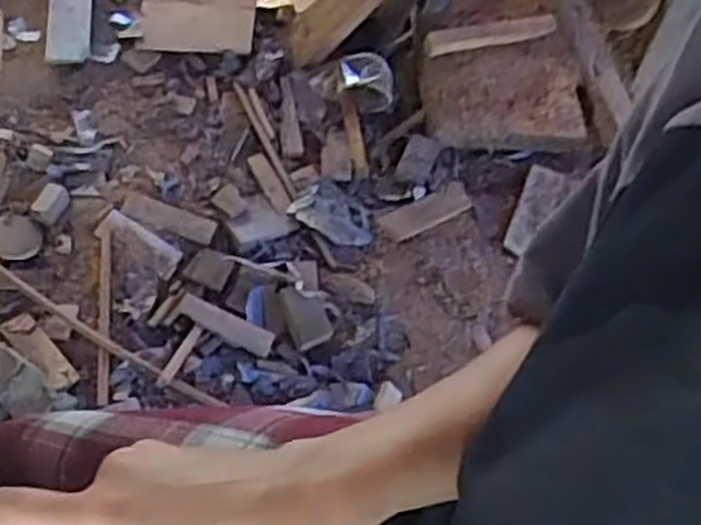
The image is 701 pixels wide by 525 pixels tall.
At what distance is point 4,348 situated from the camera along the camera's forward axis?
1098mm

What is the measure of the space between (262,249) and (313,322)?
0.146 metres

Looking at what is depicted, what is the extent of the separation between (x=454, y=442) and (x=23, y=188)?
1079 millimetres

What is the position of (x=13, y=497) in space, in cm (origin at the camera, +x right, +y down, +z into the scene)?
(-13.0, 9.1, 31.4)

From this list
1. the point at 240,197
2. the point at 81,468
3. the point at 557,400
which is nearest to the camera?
the point at 557,400

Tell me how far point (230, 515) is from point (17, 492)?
85 millimetres

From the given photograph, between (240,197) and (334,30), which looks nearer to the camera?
(240,197)

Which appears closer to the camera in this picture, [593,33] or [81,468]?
[81,468]

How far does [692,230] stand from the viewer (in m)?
0.277

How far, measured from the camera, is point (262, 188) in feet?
4.465

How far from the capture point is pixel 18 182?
1.295 meters

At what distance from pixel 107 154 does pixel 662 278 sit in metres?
1.190

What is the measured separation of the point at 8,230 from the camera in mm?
1232

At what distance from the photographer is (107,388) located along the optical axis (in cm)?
112.2

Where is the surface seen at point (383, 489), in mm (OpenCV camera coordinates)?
(12, 92, 354)

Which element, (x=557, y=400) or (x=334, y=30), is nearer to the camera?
(x=557, y=400)

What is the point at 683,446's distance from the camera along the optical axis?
0.845ft

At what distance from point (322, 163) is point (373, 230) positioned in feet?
0.454

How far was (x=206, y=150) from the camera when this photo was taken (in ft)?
4.564

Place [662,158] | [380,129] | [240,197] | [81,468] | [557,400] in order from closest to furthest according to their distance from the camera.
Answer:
[662,158] → [557,400] → [81,468] → [240,197] → [380,129]

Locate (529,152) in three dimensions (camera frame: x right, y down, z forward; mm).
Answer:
(264, -164, 1497)

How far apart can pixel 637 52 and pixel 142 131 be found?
0.807m

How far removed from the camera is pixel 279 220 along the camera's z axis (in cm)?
132.9
